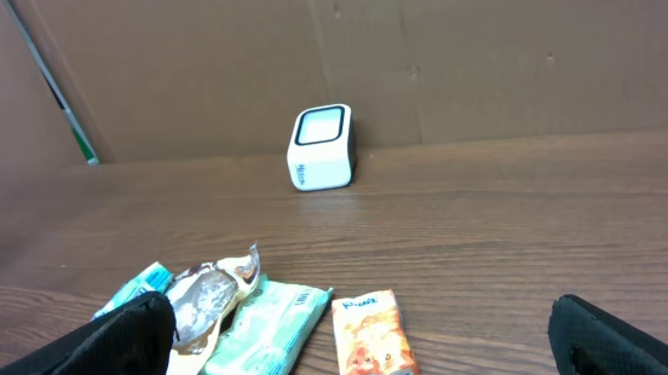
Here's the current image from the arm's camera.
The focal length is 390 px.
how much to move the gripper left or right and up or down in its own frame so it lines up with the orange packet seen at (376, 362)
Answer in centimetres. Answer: The sideways and vertical offset from the gripper's axis to the orange packet seen at (376, 362) is 0.8 cm right and 15.5 cm down.
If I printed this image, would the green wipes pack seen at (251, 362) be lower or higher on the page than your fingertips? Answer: The green wipes pack seen at (251, 362) is lower in the image.
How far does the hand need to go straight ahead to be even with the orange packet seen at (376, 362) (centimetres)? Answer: Something like 11.3 cm.
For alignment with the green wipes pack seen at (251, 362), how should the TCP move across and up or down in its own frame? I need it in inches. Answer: To line the gripper up with the green wipes pack seen at (251, 362) in its own frame, it should move 3.2 in left and 6.7 in down.
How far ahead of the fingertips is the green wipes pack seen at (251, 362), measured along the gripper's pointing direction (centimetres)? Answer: I'd say 12.5 cm.
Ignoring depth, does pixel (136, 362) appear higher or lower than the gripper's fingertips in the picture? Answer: In the picture, pixel (136, 362) appears lower than the gripper's fingertips.
